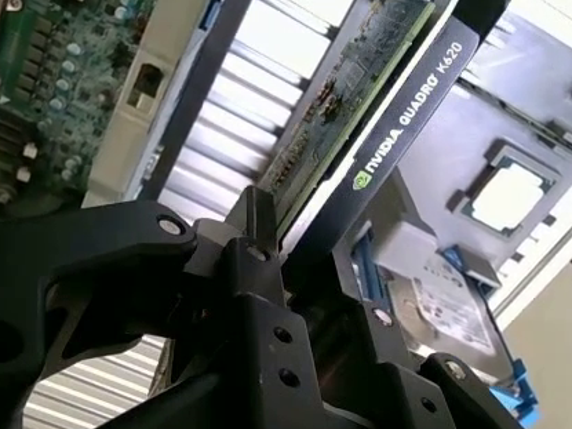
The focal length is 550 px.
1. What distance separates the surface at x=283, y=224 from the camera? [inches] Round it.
5
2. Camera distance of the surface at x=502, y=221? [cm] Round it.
43
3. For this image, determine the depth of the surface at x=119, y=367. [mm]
517
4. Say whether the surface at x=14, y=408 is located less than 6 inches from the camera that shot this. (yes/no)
Yes
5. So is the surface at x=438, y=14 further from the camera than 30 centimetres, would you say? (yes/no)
No
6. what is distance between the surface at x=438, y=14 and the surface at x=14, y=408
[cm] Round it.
11
